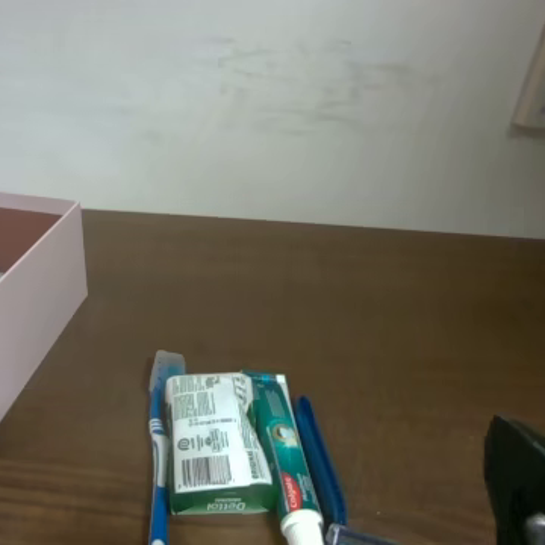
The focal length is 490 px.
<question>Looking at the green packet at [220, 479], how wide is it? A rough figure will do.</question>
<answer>2 in.</answer>
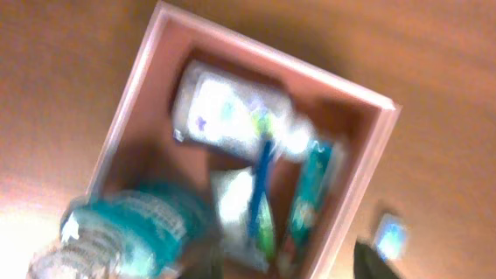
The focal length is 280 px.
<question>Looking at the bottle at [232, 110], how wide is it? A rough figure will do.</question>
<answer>3 in.</answer>
